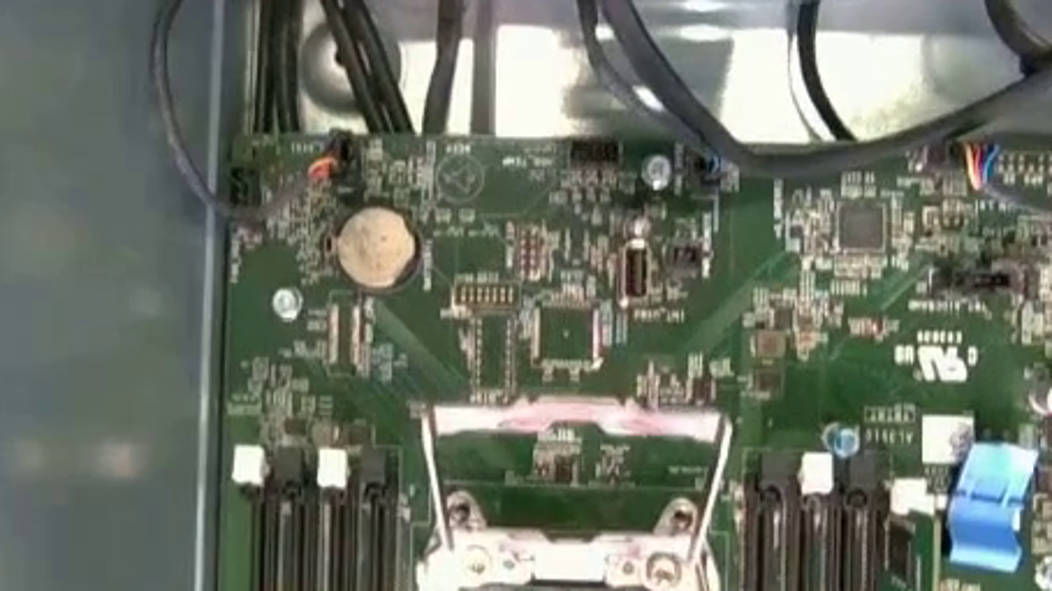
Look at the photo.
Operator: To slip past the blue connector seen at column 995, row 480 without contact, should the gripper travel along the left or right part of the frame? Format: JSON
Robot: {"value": "left"}
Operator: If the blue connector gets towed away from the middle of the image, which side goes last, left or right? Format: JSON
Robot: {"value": "left"}
